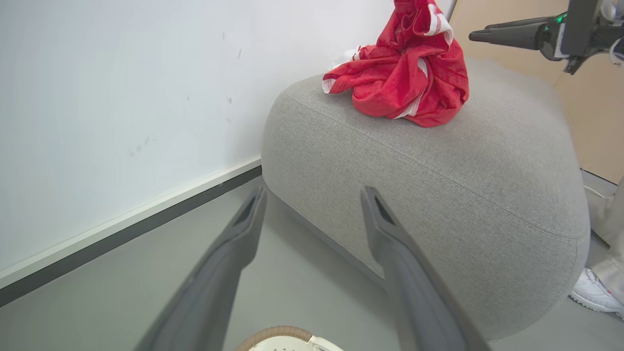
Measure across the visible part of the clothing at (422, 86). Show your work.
Physical span: about 15.6 cm
Endpoints: (376, 43), (454, 115)
Span in pixels = sqrt((454 - 376)^2 + (115 - 43)^2) = 106 px
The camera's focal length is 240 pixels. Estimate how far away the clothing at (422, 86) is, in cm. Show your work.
Distance = focal length * physical span / span in pixels = 240 * 15.6 / 106 = 35.3 cm
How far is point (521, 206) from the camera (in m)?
0.28
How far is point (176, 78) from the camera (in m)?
0.42
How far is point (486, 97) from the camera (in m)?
0.47
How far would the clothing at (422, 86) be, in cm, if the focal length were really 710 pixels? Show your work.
Distance = focal length * physical span / span in pixels = 710 * 15.6 / 106 = 104.5 cm
